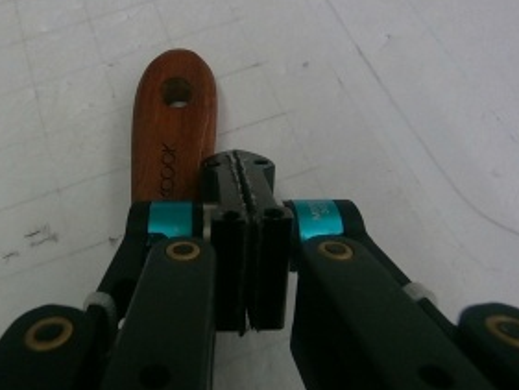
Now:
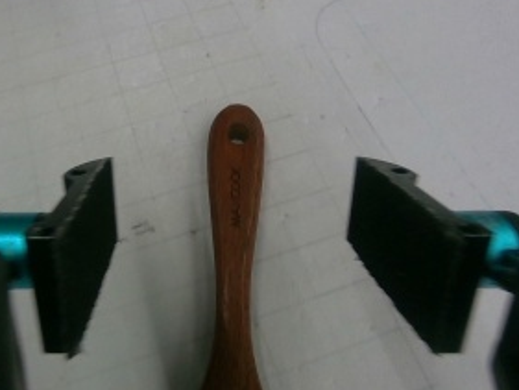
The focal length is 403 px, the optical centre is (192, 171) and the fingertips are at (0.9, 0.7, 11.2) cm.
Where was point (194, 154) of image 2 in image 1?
[120, 125]
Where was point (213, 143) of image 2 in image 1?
[139, 107]
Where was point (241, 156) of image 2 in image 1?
[178, 125]
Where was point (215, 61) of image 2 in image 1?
out of view
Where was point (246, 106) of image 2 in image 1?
[191, 52]
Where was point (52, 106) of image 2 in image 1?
out of view
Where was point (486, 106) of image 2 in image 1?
out of view
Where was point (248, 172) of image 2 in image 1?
[188, 150]
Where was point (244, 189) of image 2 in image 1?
[181, 176]
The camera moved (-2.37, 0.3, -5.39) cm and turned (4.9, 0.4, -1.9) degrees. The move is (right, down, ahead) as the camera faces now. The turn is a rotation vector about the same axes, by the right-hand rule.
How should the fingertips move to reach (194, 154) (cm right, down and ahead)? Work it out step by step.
Match in image 1: (120, 125)
Lens distortion: small
Corrected for the turn = (120, 125) rotated by (-4.9, -0.4, 1.9) degrees = (119, 157)
Parallax in x = 119 − 194 = -75 px
Pixels from centre = 119 − 192 = -73 px
Depth = (focal length × move right − pixels from centre × move ahead) / parallax = (403 × (-2.37) − (-73) × (-5.39)) / (-75) = (-955.11 − 393.47) / (-75) = -1348.58 / (-75) = 18.0 cm
Right of the camera = (x − centre x) × depth / focal length = (194 − 192) × 18.0 / 403 = 0.1 cm
Down from the camera = (y − centre y) × depth / focal length = (154 − 171) × 18.0 / 403 = -0.8 cm
Offset = (right, down, depth) − fingertips = (0.1, -0.8, 18.0) − (0.9, 0.7, 11.2) = (-0.8, -1.5, 6.8) cm
Would closing now pinch that exact spot? no
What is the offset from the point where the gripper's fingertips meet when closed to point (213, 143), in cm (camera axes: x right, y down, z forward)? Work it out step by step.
Match in image 1: (139, 107)
Lens distortion: small
Corrected for the turn = (139, 107) rotated by (-4.9, -0.4, 1.9) degrees = (138, 140)
Parallax in x = 138 − 213 = -75 px
Pixels from centre = 138 − 192 = -54 px
Depth = (focal length × move right − pixels from centre × move ahead) / parallax = (403 × (-2.37) − (-54) × (-5.39)) / (-75) = (-955.11 − 291.06) / (-75) = -1246.17 / (-75) = 16.6 cm
Right of the camera = (x − centre x) × depth / focal length = (213 − 192) × 16.6 / 403 = 0.9 cm
Down from the camera = (y − centre y) × depth / focal length = (143 − 171) × 16.6 / 403 = -1.2 cm
Offset = (right, down, depth) − fingertips = (0.9, -1.2, 16.6) − (0.9, 0.7, 11.2) = (0.0, -1.9, 5.4) cm
Would closing now pinch that exact spot? no
